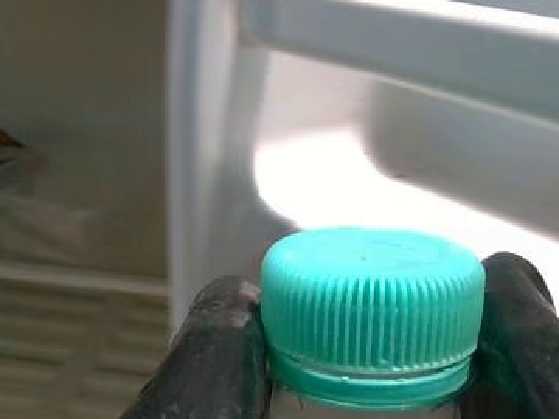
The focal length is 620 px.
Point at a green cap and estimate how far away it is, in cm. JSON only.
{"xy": [370, 312], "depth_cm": 7.0}
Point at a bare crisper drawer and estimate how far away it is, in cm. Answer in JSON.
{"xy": [22, 384], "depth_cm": 57.9}
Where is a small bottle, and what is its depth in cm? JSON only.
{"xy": [329, 278], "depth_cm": 7.2}
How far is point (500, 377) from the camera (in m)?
0.070
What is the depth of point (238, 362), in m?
0.068
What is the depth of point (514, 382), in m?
0.067
